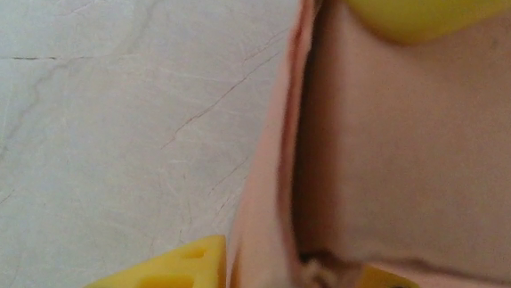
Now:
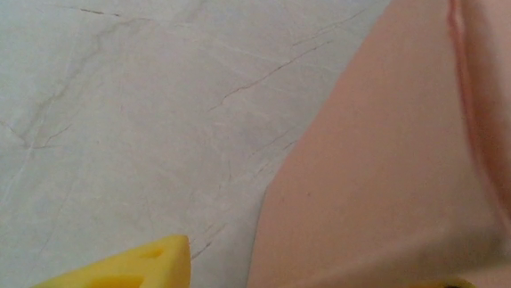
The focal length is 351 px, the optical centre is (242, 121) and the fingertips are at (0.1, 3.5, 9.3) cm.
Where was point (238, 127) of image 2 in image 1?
[194, 162]
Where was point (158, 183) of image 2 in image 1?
[113, 239]
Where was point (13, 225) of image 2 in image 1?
out of view
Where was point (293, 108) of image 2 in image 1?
[251, 130]
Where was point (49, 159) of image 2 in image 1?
out of view
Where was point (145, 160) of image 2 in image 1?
[98, 216]
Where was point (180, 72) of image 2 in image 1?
[126, 111]
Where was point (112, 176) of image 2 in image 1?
[64, 240]
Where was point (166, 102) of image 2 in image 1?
[114, 148]
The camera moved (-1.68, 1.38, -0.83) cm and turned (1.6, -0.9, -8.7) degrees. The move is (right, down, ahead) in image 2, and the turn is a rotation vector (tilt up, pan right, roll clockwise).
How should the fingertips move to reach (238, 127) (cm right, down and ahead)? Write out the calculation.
Match in image 1: (194, 162)
Lens distortion: small
Corrected for the turn = (194, 162) rotated by (-1.6, 0.9, 8.7) degrees = (193, 164)
Disparity in x = 193 - 238 = -45 px
Pixels from centre = 193 - 242 = -49 px
Depth = (focal length × move right - pixels from centre × move ahead) / disparity = (351 × (-1.68) - (-49) × (-0.83)) / (-45) = (-589.68 - 40.67) / (-45) = -630.35 / (-45) = 14.0 cm
Right of the camera = (x - centre x) × depth / focal length = (238 - 242) × 14.0 / 351 = -0.2 cm
Down from the camera = (y - centre y) × depth / focal length = (127 - 121) × 14.0 / 351 = 0.2 cm
Offset = (right, down, depth) - fingertips = (-0.2, 0.2, 14.0) - (0.1, 3.5, 9.3) = (-0.3, -3.3, 4.7) cm
Between the fingers? no
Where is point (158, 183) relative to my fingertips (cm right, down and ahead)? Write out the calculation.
Match in image 1: (113, 239)
Lens distortion: small
Corrected for the turn = (113, 239) rotated by (-1.6, 0.9, 8.7) degrees = (101, 229)
Disparity in x = 101 - 158 = -57 px
Pixels from centre = 101 - 242 = -141 px
Depth = (focal length × move right - pixels from centre × move ahead) / disparity = (351 × (-1.68) - (-141) × (-0.83)) / (-57) = (-589.68 - 117.03) / (-57) = -706.71 / (-57) = 12.4 cm
Right of the camera = (x - centre x) × depth / focal length = (158 - 242) × 12.4 / 351 = -3.0 cm
Down from the camera = (y - centre y) × depth / focal length = (183 - 121) × 12.4 / 351 = 2.2 cm
Offset = (right, down, depth) - fingertips = (-3.0, 2.2, 12.4) - (0.1, 3.5, 9.3) = (-3.1, -1.3, 3.1) cm
Between the fingers? no
